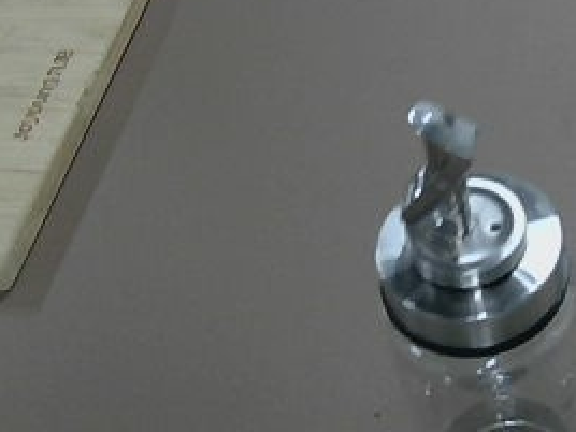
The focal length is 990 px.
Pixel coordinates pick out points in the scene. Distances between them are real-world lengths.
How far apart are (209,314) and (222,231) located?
0.164ft

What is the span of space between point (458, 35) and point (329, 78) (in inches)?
3.05

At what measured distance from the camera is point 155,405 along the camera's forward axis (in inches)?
17.83

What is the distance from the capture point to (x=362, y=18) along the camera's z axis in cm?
58.6

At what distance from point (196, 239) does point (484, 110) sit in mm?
163

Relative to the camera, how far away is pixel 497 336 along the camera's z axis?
25.4cm

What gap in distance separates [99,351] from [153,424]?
0.167 ft

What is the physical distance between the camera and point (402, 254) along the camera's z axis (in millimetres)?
262

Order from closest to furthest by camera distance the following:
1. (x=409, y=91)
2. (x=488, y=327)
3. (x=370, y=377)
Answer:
(x=488, y=327) < (x=370, y=377) < (x=409, y=91)

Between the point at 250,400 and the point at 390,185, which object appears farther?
the point at 390,185

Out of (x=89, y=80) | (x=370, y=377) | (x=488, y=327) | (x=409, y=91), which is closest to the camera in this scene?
(x=488, y=327)

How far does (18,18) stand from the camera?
629 millimetres

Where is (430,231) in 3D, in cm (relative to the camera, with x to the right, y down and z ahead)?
(3.7, 0.4, 25.3)

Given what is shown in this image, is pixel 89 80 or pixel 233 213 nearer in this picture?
pixel 233 213

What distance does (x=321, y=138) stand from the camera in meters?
0.53

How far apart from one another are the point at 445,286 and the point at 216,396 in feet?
0.70

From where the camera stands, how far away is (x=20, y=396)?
47.3 cm

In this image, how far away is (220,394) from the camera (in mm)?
448

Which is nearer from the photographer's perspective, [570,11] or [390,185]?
[390,185]

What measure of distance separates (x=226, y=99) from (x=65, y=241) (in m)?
0.12

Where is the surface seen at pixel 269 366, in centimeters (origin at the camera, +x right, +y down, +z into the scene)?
(-0.8, 6.7, 45.0)

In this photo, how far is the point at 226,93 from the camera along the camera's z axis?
0.57 meters

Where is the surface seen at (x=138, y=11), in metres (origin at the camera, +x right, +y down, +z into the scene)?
(-0.089, -0.124, 0.624)
